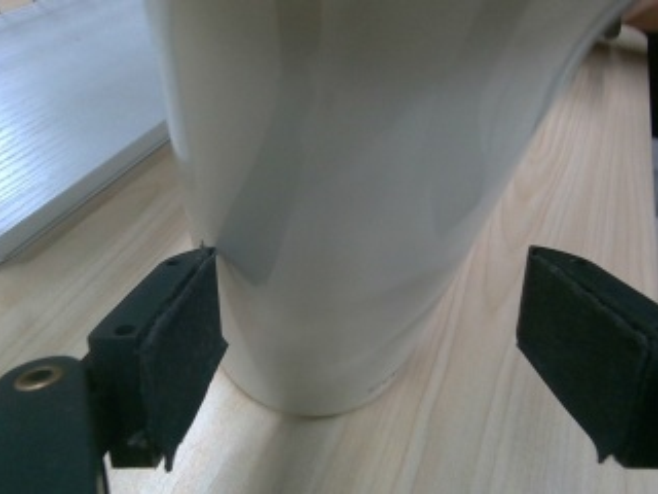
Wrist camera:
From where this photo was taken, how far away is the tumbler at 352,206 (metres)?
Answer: 0.087 m
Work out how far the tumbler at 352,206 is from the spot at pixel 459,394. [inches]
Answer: 4.5 in
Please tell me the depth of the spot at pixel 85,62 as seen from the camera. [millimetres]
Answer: 262 mm
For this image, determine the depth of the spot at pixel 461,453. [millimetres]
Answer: 155 mm
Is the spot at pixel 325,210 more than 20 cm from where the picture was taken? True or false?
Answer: False
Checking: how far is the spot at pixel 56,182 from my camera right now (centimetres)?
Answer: 19.9 cm
